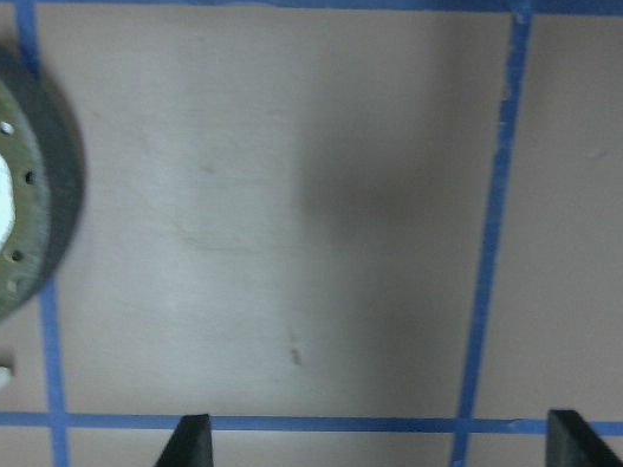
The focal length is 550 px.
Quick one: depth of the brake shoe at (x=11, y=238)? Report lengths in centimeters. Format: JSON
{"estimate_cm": 28.3}

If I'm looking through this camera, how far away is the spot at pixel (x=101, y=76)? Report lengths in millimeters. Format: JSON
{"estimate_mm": 277}

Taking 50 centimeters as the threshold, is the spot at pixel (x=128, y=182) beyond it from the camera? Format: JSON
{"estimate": false}

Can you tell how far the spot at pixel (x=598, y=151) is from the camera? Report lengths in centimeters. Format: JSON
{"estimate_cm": 28.3}

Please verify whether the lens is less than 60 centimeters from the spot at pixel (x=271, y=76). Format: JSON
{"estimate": true}

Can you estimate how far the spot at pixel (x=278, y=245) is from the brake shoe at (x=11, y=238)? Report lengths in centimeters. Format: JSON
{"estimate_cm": 13.5}

